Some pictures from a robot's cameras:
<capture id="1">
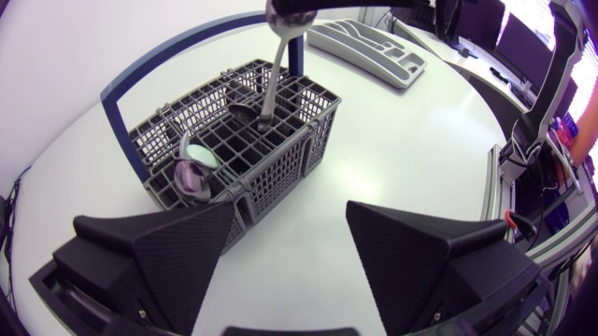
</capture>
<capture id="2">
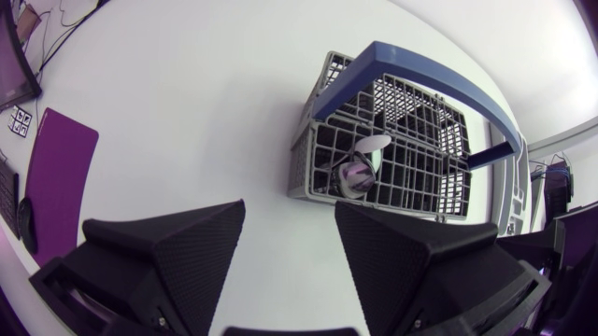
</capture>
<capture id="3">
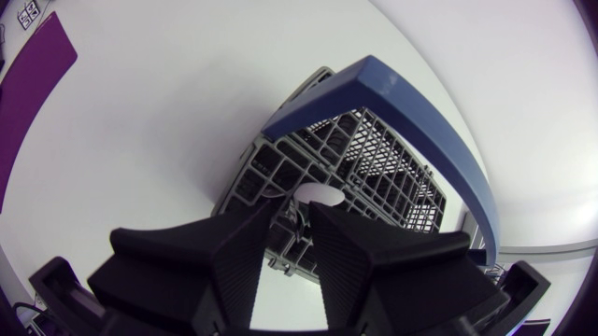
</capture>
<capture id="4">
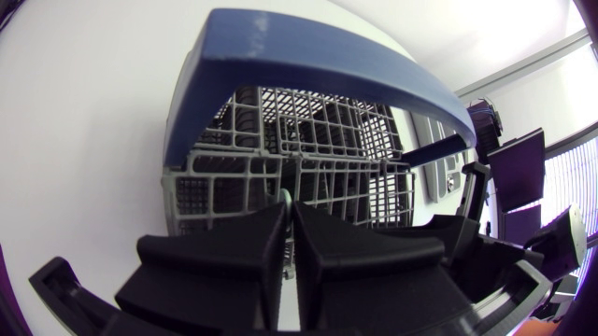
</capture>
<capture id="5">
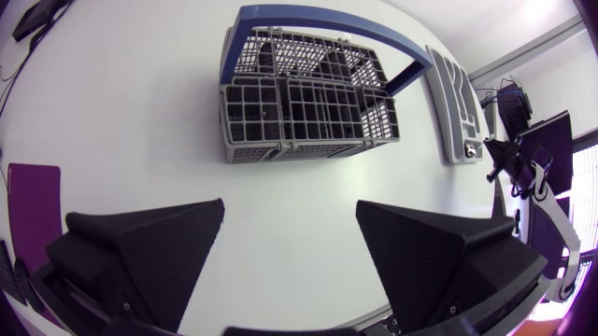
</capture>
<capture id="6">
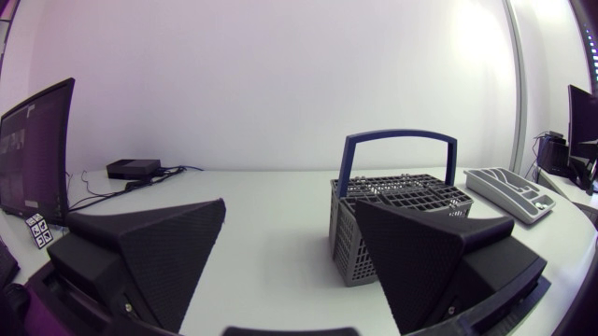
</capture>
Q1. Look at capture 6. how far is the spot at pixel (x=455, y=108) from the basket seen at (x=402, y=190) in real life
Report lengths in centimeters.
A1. 81.9 cm

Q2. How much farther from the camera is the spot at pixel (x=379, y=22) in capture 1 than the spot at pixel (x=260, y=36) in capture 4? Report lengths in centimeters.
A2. 123.4 cm

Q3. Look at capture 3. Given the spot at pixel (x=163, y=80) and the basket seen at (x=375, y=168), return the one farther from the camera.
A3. the spot at pixel (x=163, y=80)

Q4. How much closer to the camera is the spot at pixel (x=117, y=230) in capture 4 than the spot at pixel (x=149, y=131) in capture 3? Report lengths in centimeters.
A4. 6.0 cm

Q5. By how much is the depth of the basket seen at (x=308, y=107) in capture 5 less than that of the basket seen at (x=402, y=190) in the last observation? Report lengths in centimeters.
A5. 7.1 cm

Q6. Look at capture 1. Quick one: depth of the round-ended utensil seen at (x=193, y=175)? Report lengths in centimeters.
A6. 14.0 cm

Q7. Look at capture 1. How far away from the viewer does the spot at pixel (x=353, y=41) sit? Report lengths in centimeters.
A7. 56.2 cm

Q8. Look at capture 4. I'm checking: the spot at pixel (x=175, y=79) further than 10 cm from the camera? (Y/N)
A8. Y

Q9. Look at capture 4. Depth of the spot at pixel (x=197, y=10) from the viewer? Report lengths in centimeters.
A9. 26.8 cm

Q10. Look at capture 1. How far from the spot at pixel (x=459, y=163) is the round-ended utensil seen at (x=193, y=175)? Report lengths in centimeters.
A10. 47.1 cm

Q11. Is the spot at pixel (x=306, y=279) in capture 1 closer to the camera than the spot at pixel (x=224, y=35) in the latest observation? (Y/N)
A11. Y

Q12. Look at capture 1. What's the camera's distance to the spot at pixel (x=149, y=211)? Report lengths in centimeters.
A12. 25.6 cm

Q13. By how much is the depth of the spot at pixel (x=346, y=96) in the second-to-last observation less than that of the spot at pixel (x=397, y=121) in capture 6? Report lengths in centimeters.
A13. 54.7 cm

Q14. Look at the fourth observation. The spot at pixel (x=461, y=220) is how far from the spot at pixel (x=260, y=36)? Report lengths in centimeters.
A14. 15.8 cm

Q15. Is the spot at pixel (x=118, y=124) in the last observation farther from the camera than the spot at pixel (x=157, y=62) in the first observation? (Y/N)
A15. Y

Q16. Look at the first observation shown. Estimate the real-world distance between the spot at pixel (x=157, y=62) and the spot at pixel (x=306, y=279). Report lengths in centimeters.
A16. 26.2 cm

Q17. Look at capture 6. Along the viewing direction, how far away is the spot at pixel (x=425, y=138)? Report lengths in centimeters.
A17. 80.3 cm

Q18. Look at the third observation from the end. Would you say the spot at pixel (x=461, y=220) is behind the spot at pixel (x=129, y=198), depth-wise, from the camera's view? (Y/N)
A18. N

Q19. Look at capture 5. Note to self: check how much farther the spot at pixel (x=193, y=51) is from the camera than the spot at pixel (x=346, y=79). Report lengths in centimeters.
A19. 6.8 cm

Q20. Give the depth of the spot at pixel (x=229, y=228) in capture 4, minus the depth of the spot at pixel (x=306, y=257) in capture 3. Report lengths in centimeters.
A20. -7.1 cm

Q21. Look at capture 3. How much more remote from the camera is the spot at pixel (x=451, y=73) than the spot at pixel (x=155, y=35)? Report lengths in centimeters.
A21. 21.2 cm

